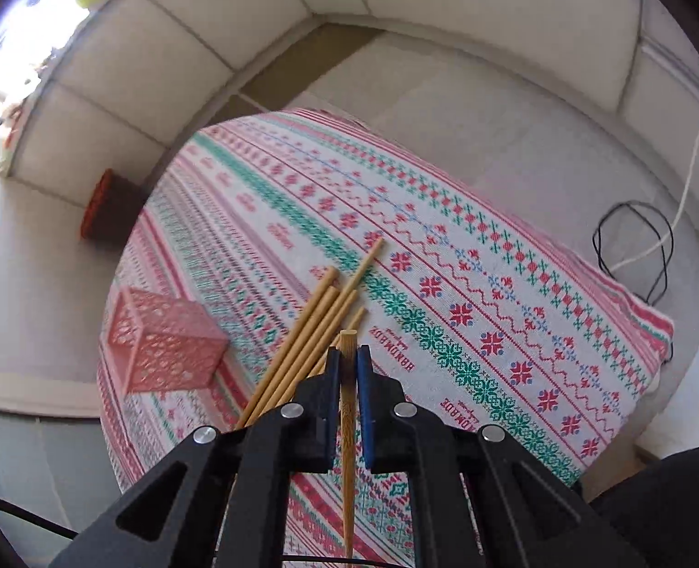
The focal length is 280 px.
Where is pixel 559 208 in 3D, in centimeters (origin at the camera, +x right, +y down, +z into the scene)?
(36.0, -13.1, 37.5)

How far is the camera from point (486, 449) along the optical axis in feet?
0.20

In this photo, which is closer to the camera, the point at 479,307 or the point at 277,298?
the point at 479,307

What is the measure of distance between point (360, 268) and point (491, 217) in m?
0.10

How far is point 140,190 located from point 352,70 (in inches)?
32.31

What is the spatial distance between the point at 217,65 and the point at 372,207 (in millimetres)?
1042

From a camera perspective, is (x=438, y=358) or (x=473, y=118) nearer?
(x=438, y=358)

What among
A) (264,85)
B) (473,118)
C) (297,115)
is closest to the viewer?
(297,115)

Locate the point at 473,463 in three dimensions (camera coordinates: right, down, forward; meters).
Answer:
(0.035, 0.050, 0.062)

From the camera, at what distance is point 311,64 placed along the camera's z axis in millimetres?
740

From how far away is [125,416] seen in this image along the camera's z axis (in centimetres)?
33.2

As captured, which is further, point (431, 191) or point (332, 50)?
point (332, 50)

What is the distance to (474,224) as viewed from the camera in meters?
0.18

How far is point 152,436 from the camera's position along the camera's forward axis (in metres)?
0.29

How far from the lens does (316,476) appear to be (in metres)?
0.19

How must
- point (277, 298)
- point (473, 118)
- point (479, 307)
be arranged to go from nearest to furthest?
point (479, 307) → point (277, 298) → point (473, 118)

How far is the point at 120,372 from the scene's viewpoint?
0.18 meters

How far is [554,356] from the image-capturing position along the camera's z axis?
141mm

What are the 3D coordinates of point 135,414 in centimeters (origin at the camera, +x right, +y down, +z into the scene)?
(-34.1, 20.7, 31.7)

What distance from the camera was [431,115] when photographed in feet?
1.68

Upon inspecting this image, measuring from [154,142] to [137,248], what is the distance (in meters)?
0.76

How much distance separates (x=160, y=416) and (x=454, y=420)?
0.35m

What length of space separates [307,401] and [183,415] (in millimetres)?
277
